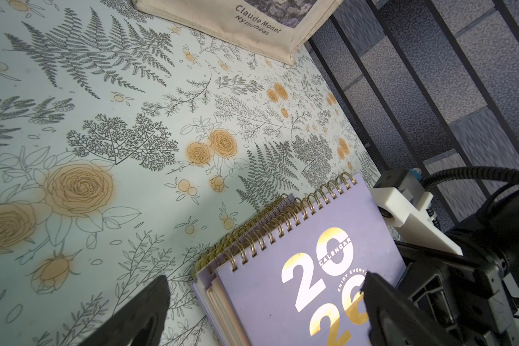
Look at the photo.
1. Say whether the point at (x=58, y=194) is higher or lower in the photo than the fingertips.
Higher
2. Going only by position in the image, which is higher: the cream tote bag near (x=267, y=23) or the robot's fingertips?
The cream tote bag near (x=267, y=23)
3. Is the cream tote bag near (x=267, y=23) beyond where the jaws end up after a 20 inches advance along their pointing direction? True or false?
False
